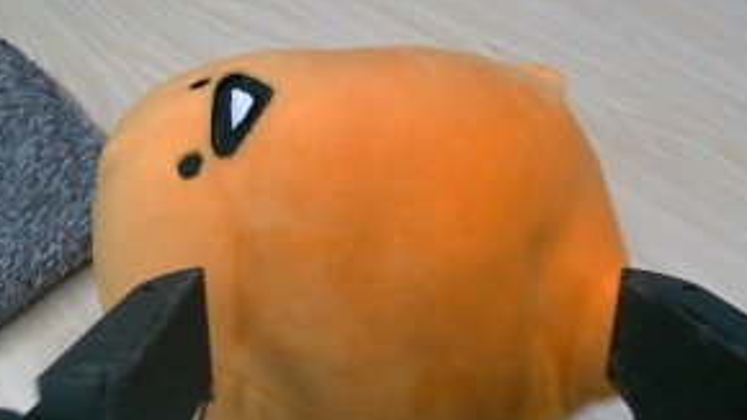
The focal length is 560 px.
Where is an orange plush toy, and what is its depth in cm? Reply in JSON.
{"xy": [372, 186], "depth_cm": 11.3}
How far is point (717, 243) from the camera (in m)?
0.221
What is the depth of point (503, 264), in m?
0.114
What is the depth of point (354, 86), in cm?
12.0
